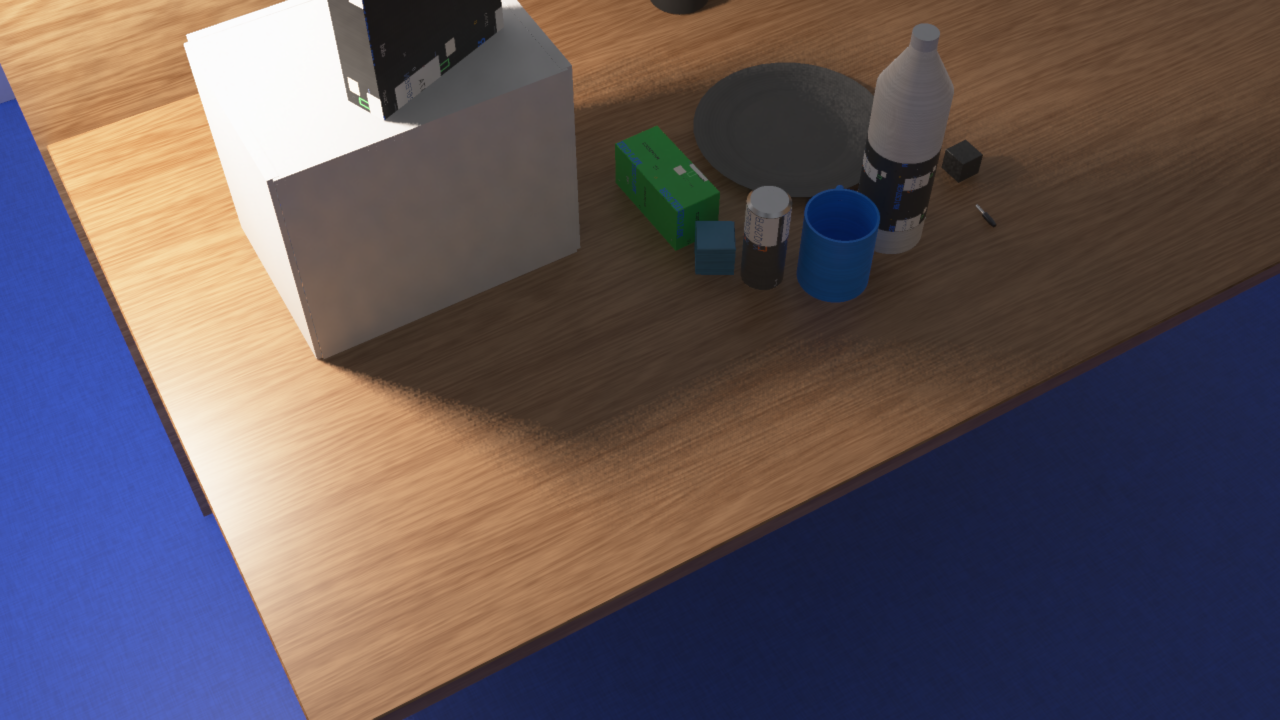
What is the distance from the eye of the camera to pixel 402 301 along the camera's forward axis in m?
1.667

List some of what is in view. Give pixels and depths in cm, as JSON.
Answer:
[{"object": "bottle", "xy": [906, 140], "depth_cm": 162.2}, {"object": "block", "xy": [962, 161], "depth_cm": 182.6}]

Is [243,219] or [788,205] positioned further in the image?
[243,219]

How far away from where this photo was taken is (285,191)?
4.773 feet

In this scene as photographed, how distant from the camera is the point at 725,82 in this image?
1.950m

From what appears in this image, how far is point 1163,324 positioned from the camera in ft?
5.617

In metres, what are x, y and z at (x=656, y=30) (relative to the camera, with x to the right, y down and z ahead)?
(0.024, -0.474, 2.041)

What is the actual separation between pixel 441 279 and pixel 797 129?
0.546 metres

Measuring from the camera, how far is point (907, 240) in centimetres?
175.8

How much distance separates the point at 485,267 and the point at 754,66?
20.75 inches

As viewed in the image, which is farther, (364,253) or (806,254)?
(806,254)

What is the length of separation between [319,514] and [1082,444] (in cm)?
167.8

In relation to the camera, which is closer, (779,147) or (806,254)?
(806,254)

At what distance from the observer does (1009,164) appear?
1871 mm

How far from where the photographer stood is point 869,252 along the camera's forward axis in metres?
1.675

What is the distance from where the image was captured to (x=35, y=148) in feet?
10.542

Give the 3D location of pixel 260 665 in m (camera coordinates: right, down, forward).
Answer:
(-0.649, 0.522, 2.424)

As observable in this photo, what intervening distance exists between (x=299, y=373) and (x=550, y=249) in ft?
1.105
